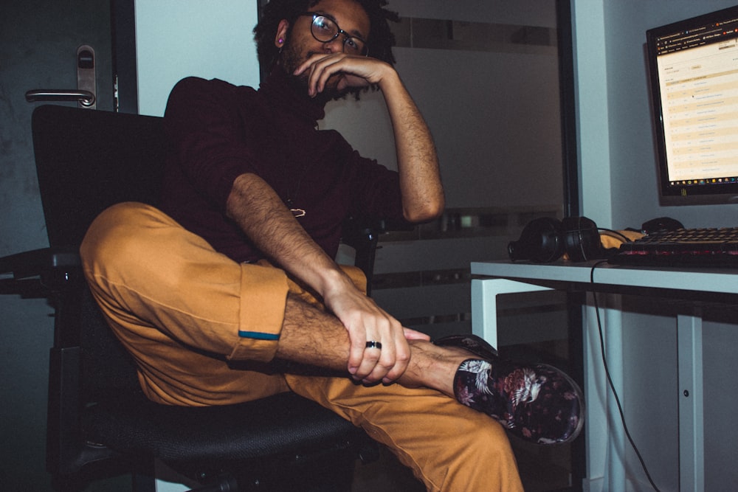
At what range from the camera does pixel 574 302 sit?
2014 mm

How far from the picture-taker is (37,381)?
149 centimetres

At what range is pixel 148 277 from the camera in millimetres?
670

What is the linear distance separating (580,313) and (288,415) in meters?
1.53

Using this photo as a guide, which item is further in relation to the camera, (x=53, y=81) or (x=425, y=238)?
(x=425, y=238)

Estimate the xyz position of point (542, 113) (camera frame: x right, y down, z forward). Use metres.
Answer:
(0.68, -0.52, 2.05)

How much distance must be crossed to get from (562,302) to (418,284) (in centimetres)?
62

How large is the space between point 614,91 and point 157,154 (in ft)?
5.22

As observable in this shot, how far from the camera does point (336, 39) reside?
135cm

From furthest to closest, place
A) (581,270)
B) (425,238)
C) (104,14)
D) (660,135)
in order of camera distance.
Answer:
(425,238), (104,14), (660,135), (581,270)

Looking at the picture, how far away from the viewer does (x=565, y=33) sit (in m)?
1.99

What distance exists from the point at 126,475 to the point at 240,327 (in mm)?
1178

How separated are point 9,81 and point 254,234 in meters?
1.08

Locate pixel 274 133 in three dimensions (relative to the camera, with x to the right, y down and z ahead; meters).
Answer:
(-0.23, -0.27, 1.26)

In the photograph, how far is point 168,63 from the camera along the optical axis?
153 centimetres

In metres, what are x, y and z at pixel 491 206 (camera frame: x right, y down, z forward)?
(0.46, -0.15, 1.97)

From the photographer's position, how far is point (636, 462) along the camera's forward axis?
180 cm

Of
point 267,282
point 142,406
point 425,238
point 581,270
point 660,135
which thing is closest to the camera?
point 267,282

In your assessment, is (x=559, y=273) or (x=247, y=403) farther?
(x=559, y=273)

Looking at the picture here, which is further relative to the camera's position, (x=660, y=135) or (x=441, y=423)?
(x=660, y=135)

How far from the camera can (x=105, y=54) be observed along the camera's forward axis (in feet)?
5.10

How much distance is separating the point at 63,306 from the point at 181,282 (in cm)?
25

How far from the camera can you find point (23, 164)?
4.87 feet
